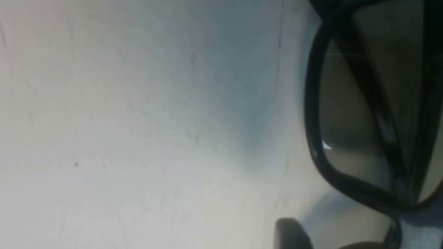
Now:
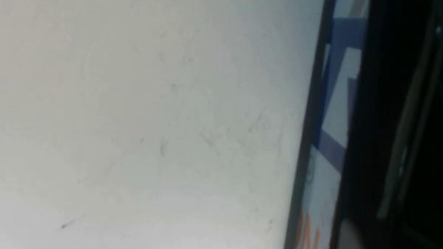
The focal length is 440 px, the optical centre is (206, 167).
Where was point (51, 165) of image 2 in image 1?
out of view
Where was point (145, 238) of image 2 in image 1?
out of view
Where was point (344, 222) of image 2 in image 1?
on the gripper
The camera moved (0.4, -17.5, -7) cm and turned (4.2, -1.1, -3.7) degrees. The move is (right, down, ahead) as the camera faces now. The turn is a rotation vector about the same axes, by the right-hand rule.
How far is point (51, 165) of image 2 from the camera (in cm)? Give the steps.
Same point in image 1: out of view, so can't triangulate
Estimated depth ~ 15.4 cm
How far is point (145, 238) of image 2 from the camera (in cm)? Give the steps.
Same point in image 1: out of view, so can't triangulate
Estimated depth ~ 16.2 cm
